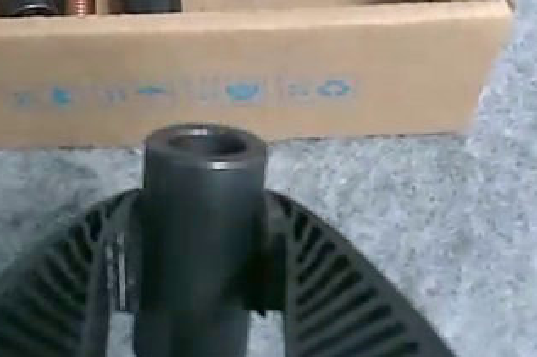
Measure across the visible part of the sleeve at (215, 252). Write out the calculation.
True size ~ 2.0 cm
Endpoints: (139, 252), (265, 252)
Size in the image = 265 - 139 = 126 px
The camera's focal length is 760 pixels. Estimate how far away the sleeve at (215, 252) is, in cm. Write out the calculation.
Depth = focal length * true size / size in the image = 760 * 2.0 / 126 = 12.1 cm
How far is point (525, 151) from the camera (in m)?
0.203
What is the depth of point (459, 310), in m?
0.179
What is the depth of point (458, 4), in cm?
16.9
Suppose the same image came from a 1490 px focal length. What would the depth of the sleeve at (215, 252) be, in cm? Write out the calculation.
Depth = focal length * true size / size in the image = 1490 * 2.0 / 126 = 23.7 cm
